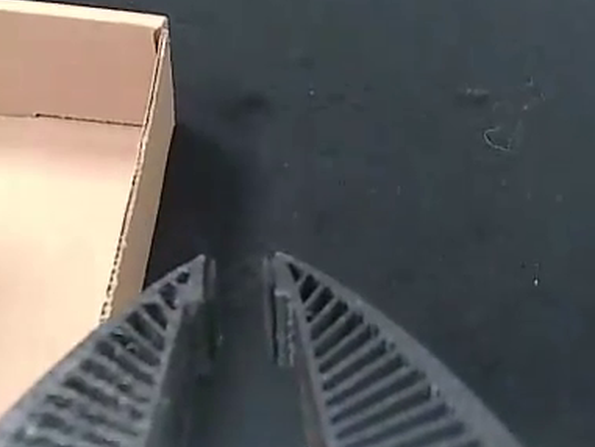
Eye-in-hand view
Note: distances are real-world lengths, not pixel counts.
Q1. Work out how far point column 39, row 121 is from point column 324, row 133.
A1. about 0.105 metres

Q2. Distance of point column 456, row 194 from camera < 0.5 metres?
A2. yep

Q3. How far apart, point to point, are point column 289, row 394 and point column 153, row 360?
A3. about 0.112 metres

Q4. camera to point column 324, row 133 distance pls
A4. about 0.265 metres

